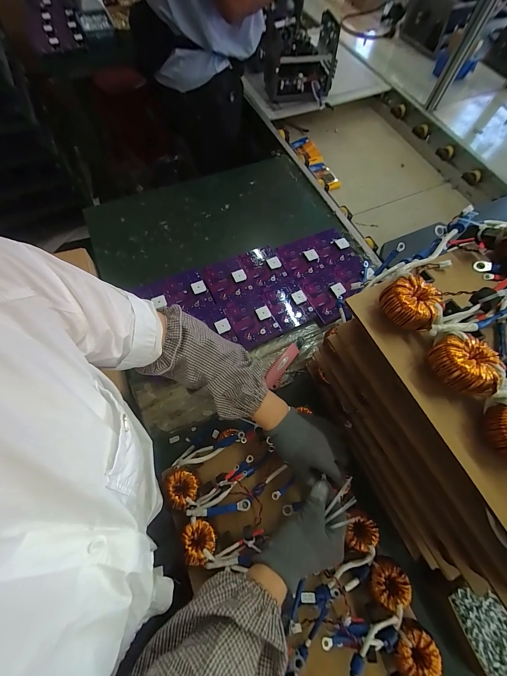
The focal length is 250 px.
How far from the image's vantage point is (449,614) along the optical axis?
0.401 m

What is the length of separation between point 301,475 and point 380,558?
0.196 metres

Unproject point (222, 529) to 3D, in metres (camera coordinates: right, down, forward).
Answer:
(-0.050, 0.313, 0.410)

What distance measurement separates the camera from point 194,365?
354 millimetres

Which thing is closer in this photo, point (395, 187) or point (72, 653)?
point (72, 653)

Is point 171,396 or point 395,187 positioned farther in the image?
point 395,187

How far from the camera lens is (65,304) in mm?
232

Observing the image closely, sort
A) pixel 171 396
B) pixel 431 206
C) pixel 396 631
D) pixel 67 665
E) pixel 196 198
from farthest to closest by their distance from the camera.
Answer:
pixel 431 206
pixel 196 198
pixel 171 396
pixel 396 631
pixel 67 665

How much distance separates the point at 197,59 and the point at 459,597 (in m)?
1.360

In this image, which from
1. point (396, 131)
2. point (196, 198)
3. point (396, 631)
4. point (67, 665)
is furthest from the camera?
point (396, 131)

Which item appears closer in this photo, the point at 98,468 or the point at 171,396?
the point at 98,468

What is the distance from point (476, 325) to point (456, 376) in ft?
0.230

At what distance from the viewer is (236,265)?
0.661 m

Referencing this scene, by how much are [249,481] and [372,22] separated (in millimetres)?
2339

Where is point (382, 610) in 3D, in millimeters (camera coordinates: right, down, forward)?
(192, 405, 366)

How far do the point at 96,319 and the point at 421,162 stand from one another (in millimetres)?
1369

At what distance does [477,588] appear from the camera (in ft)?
1.063

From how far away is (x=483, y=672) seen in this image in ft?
1.224

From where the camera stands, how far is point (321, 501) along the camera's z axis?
332mm

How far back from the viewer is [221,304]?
614 millimetres

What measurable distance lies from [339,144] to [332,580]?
137.0 centimetres

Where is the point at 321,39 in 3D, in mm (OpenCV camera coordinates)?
(267, -1171, 995)

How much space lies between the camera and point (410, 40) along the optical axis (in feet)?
4.575
